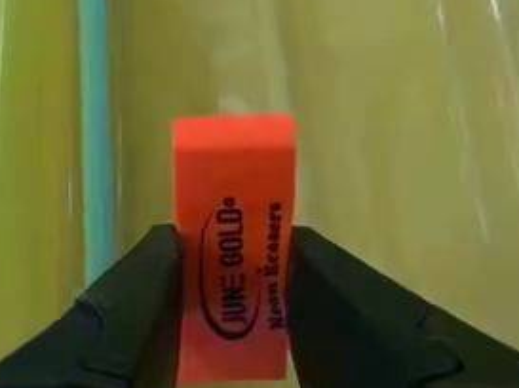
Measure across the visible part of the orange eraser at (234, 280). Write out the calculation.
Physical span ~ 4.5 cm
Endpoints: (234, 116), (234, 381)
Span in the image = 381 - 116 = 265 px
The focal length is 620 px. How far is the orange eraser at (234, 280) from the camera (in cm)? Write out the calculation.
Depth = focal length * physical span / span in the image = 620 * 4.5 / 265 = 10.5 cm
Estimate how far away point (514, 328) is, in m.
0.154
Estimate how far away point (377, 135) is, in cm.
17.0
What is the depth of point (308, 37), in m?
0.179
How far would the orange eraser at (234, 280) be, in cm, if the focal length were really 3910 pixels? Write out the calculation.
Depth = focal length * physical span / span in the image = 3910 * 4.5 / 265 = 66.4 cm
